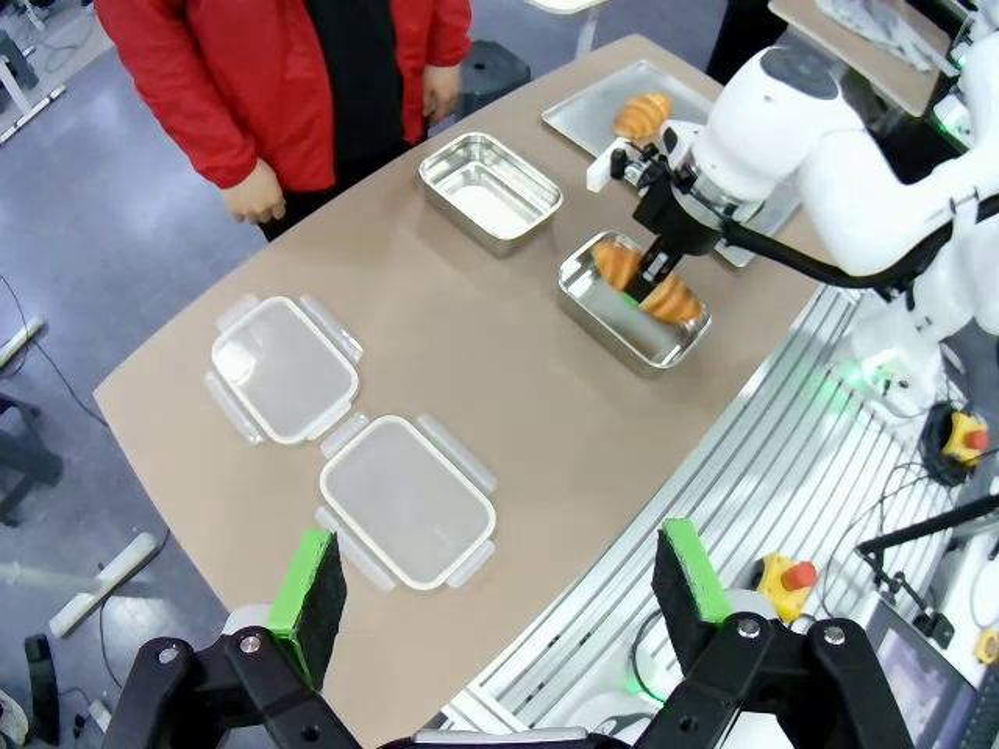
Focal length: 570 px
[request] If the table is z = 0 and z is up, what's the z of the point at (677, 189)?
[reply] 25.9 centimeters
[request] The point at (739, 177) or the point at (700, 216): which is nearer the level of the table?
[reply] the point at (700, 216)
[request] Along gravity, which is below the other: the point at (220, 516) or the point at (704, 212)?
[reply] the point at (220, 516)
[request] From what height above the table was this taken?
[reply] 63.2 centimeters
